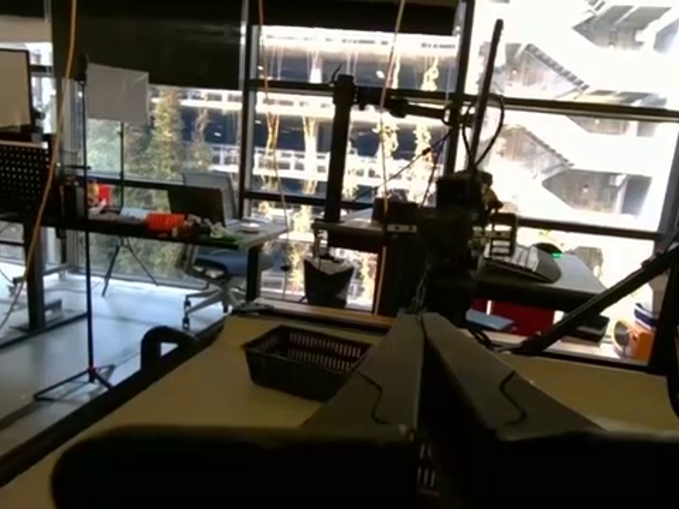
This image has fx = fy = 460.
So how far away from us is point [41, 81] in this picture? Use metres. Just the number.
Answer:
3.33
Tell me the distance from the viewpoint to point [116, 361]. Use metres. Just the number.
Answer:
2.50
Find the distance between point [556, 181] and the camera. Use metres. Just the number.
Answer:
2.92
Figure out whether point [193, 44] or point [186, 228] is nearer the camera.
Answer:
point [186, 228]
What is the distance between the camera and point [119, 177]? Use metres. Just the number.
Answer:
3.41
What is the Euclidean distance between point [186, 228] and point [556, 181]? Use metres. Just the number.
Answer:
2.29
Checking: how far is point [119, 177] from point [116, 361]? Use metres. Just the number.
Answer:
1.50
